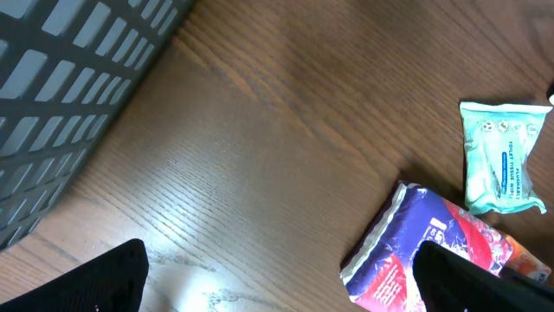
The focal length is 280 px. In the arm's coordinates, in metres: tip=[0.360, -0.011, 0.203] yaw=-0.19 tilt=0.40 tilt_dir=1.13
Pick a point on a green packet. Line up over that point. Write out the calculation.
Green packet: pixel (503, 126)
Where the gripper would land: (257, 174)
Error right in the picture ≈ 0.266 m
Error up in the picture ≈ 0.055 m
Picture right, in the arm's axes = (cos(yaw), sin(yaw)) = (cos(-0.19), sin(-0.19)) = (0.982, -0.189)
Picture up, in the arm's axes = (-sin(yaw), cos(yaw)) = (0.189, 0.982)
Move = error right × picture right + error up × picture up = 0.266 × (0.982, -0.189) + 0.055 × (0.189, 0.982) = (0.272, 0.004) m
Target = tip + move = (0.360, -0.011) + (0.272, 0.004) = (0.632, -0.007) m
Distance to move = √(0.272² + 0.004²) = 0.272 m
Already lined up (within 0.02 m)? 0.272 ≥ 0.02, so no
